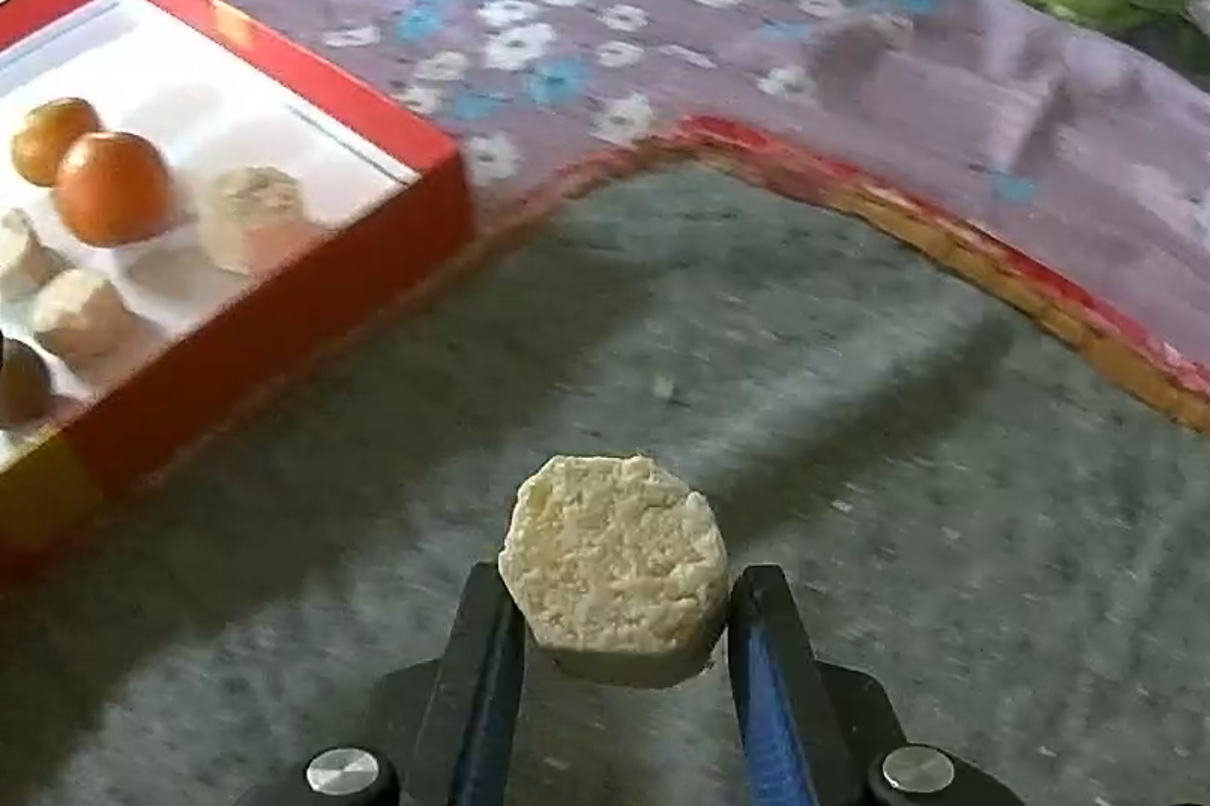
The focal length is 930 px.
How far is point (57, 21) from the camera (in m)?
0.343
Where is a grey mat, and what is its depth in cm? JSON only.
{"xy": [978, 497], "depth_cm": 20.3}
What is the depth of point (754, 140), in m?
0.278
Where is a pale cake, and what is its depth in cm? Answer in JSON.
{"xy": [617, 565], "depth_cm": 10.7}
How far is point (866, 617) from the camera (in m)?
0.186
